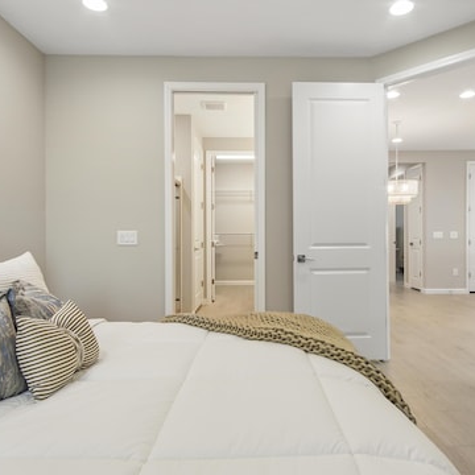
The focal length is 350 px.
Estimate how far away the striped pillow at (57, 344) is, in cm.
105.2
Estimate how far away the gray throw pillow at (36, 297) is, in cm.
125.5
